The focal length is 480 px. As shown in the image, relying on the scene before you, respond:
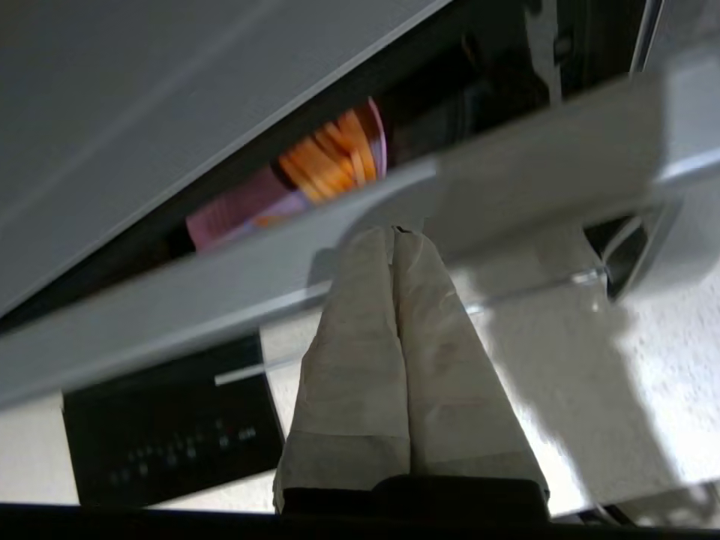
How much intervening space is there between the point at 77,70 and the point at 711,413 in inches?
17.82

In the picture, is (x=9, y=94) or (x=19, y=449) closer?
(x=9, y=94)

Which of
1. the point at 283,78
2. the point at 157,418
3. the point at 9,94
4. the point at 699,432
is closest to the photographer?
the point at 283,78

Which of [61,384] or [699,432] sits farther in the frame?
[699,432]

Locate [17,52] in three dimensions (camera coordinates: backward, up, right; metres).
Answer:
(-0.243, 0.114, -0.179)

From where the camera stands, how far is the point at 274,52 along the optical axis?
0.579ft

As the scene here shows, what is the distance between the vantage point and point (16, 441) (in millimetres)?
643

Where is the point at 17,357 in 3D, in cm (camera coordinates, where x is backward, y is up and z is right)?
(-21.6, -4.1, -15.9)

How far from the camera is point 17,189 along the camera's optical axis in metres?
0.230

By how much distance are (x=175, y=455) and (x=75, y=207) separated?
15.62 inches

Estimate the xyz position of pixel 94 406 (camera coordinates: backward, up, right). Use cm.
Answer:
(-57.3, -16.7, -32.5)

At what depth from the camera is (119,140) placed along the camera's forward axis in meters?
0.205

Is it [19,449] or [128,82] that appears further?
[19,449]

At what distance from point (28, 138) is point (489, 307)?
0.342m

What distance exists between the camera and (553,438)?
38.8 centimetres

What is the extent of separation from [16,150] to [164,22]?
0.344 ft

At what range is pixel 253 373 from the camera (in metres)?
0.486

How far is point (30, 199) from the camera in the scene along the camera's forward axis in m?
0.224

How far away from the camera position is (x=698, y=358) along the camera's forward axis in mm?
357

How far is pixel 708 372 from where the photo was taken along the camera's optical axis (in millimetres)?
355

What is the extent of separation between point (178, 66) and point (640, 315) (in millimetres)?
357

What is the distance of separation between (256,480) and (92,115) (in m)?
0.388

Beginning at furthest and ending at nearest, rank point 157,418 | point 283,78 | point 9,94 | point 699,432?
point 157,418
point 699,432
point 9,94
point 283,78
